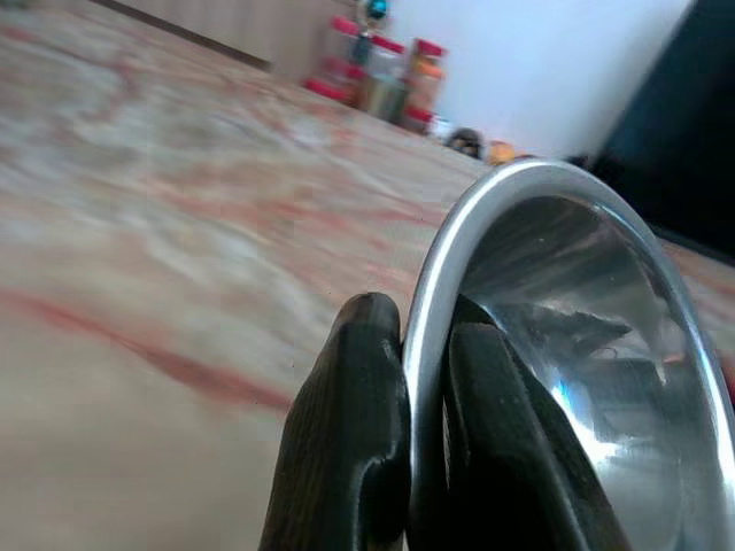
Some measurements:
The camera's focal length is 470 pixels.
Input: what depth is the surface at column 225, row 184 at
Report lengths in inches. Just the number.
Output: 16.5
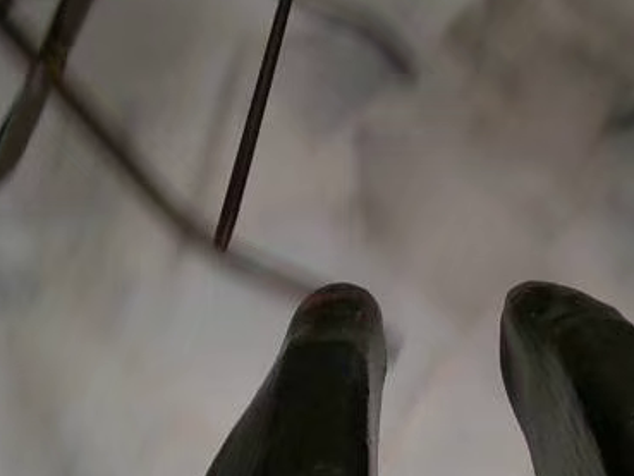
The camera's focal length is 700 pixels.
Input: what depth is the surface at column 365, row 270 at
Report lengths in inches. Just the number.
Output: 33.2
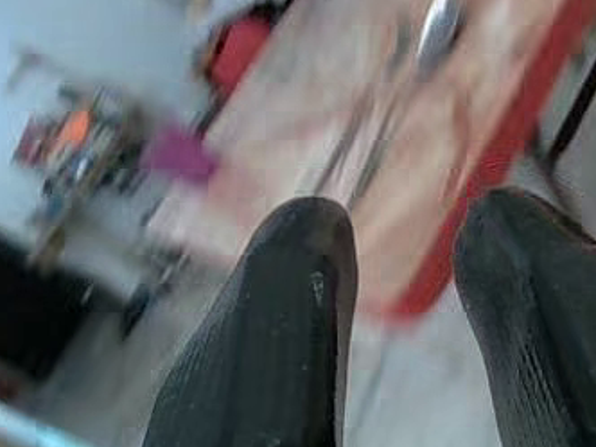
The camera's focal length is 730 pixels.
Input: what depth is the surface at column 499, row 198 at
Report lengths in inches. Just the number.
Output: 3.7
